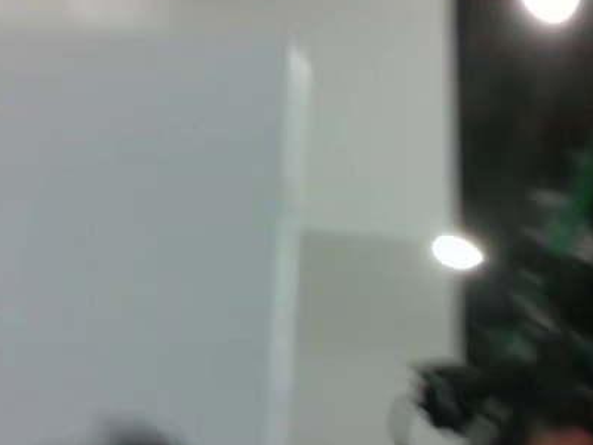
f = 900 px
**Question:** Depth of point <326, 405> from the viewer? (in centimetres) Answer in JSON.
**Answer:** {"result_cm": 141.2}

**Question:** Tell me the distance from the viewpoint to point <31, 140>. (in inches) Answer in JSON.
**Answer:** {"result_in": 34.6}

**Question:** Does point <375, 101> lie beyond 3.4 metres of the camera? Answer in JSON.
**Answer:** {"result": false}

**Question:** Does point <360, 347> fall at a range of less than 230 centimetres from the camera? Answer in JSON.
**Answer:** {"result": true}

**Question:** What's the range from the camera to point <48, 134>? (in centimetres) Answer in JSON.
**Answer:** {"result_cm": 88.2}

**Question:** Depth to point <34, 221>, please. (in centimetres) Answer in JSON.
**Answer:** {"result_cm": 83.5}

